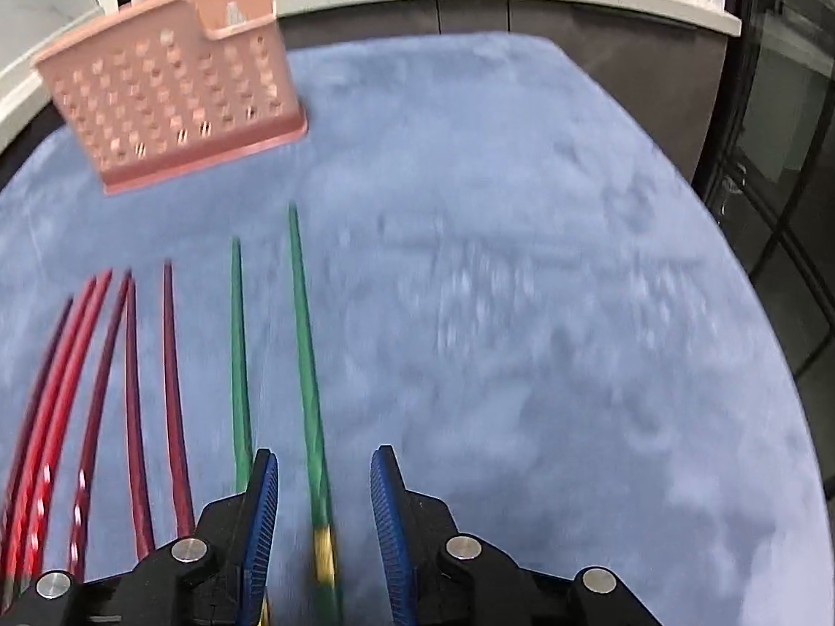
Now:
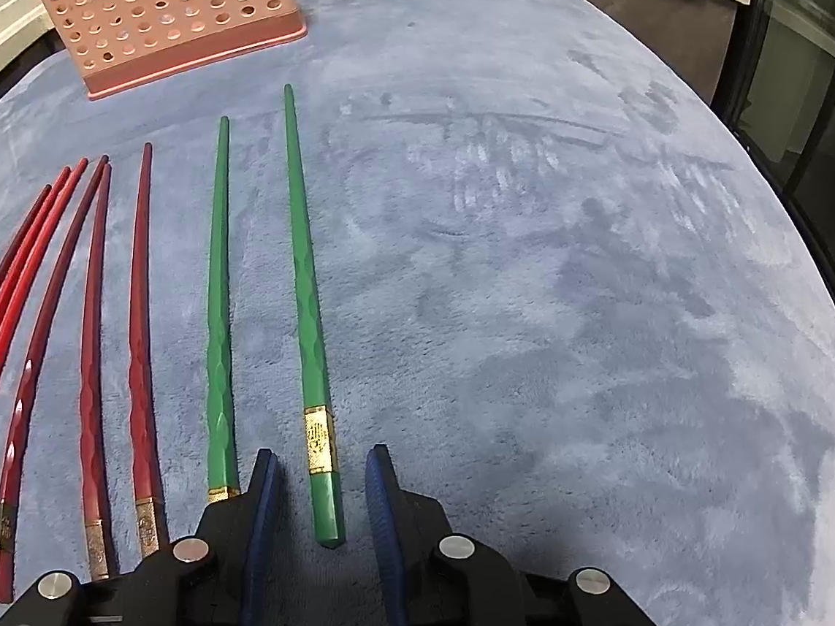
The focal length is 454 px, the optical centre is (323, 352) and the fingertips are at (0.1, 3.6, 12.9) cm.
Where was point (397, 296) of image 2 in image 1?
[386, 435]
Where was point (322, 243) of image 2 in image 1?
[325, 384]
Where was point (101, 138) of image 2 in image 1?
[121, 245]
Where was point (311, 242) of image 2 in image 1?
[316, 380]
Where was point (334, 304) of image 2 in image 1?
[336, 442]
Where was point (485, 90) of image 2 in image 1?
[472, 207]
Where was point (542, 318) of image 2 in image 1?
[503, 452]
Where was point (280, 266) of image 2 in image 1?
[291, 403]
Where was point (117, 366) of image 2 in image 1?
[160, 484]
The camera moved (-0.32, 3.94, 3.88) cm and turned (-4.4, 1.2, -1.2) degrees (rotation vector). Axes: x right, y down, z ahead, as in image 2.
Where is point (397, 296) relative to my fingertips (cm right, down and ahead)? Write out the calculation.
Match in image 1: (386, 435)
Lens distortion: small
Corrected for the turn = (386, 435) rotated by (4.4, -1.2, 1.2) degrees = (374, 400)
Shift in y = 400 - 296 = 104 px
Pixels from centre = 400 - 352 = 48 px
Depth = (focal length * move down - pixels from centre * move ahead) / shift = (454 * 3.94 - 48 * 3.88) / 104 = (1788.76 - 186.24) / 104 = 1602.52 / 104 = 15.4 cm
Right of the camera = (x - centre x) * depth / focal length = (397 - 323) * 15.4 / 454 = 2.5 cm
Down from the camera = (y - centre y) * depth / focal length = (296 - 352) * 15.4 / 454 = -1.9 cm
Offset = (right, down, depth) - fingertips = (2.5, -1.9, 15.4) - (0.1, 3.6, 12.9) = (2.4, -5.5, 2.5) cm
Would closing now pinch that exact spot? no
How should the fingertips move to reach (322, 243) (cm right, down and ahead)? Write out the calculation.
Match in image 1: (325, 384)
Lens distortion: small
Corrected for the turn = (325, 384) rotated by (4.4, -1.2, 1.2) degrees = (315, 349)
Shift in y = 349 - 243 = 106 px
Pixels from centre = 349 - 352 = -3 px
Depth = (focal length * move down - pixels from centre * move ahead) / shift = (454 * 3.94 - (-3) * 3.88) / 106 = (1788.76 - (-11.64)) / 106 = 1800.4 / 106 = 17.0 cm
Right of the camera = (x - centre x) * depth / focal length = (322 - 323) * 17.0 / 454 = 0.0 cm
Down from the camera = (y - centre y) * depth / focal length = (243 - 352) * 17.0 / 454 = -4.1 cm
Offset = (right, down, depth) - fingertips = (0.0, -4.1, 17.0) - (0.1, 3.6, 12.9) = (-0.1, -7.7, 4.1) cm
Would closing now pinch that exact spot? no
